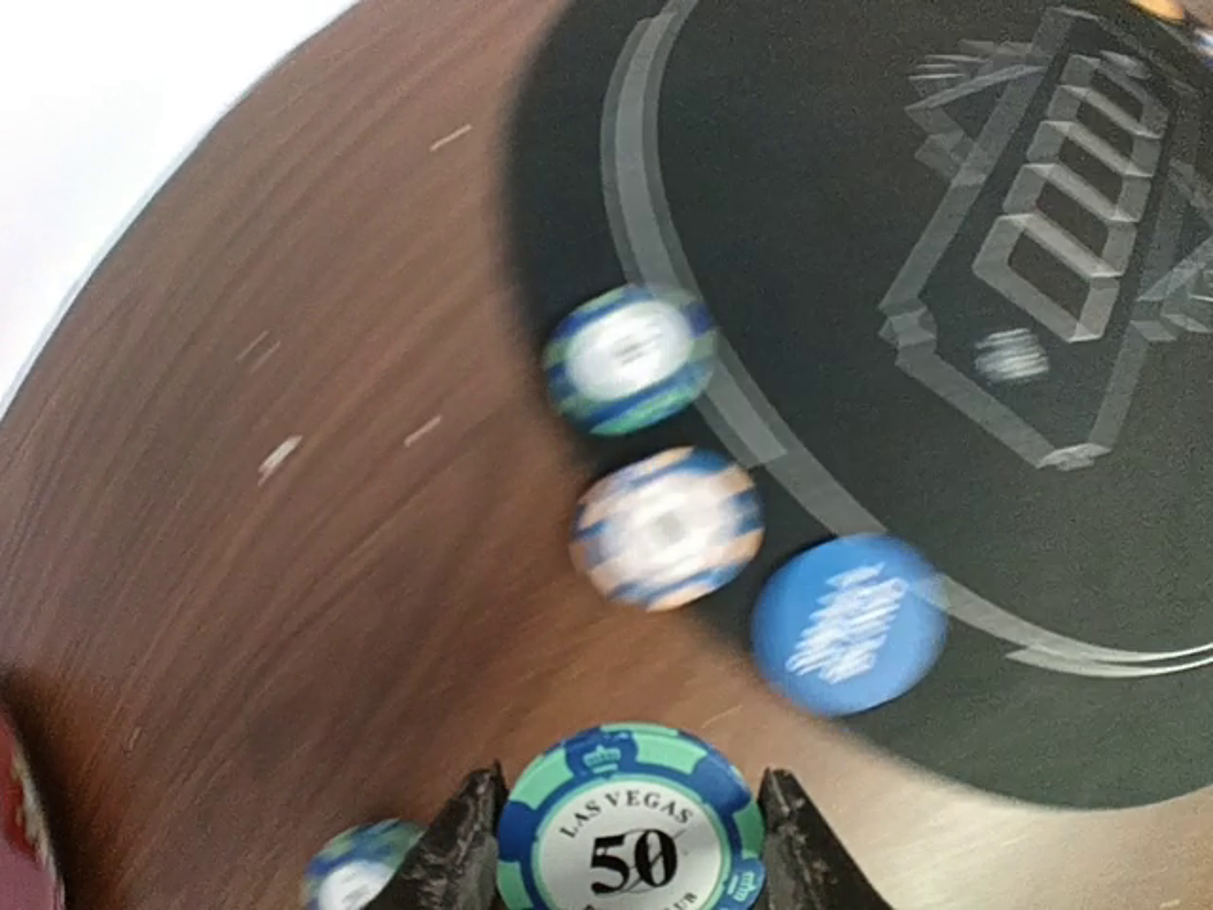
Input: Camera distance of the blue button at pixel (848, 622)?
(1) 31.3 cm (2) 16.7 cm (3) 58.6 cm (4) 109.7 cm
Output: (2)
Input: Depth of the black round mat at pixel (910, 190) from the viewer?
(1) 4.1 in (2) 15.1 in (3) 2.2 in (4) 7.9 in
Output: (4)
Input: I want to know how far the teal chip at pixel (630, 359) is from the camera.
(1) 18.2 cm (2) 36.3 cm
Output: (1)
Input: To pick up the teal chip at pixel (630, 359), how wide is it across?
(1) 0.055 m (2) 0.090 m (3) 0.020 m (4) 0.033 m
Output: (1)
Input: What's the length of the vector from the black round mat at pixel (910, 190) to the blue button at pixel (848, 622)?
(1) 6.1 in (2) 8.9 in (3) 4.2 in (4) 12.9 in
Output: (1)
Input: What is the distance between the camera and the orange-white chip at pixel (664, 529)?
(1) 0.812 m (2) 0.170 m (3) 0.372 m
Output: (2)
